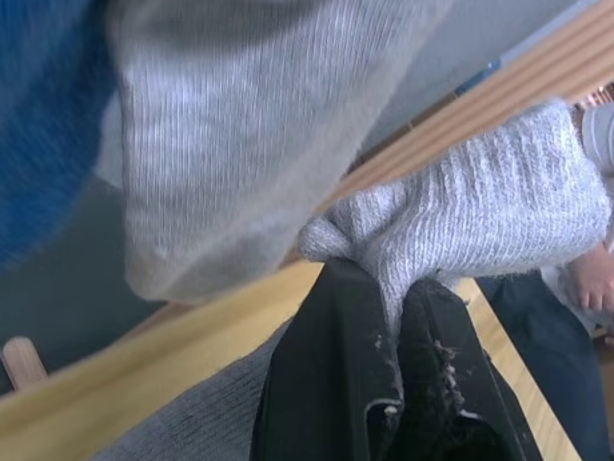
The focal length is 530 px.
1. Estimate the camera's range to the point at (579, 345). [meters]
0.912 meters
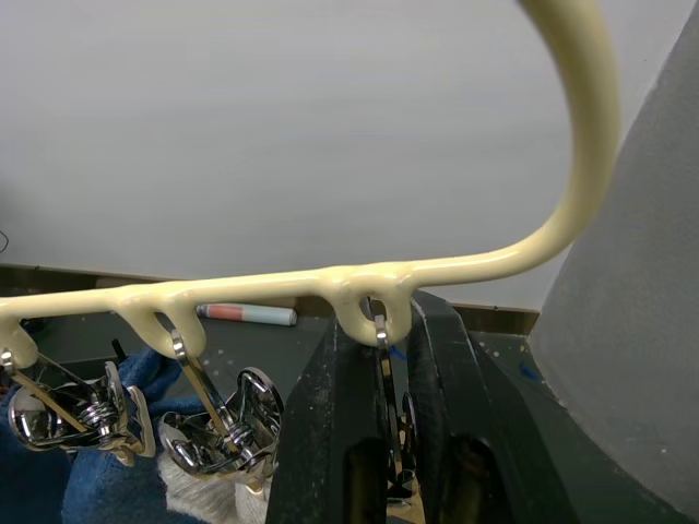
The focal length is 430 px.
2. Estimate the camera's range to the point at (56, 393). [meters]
0.093 meters
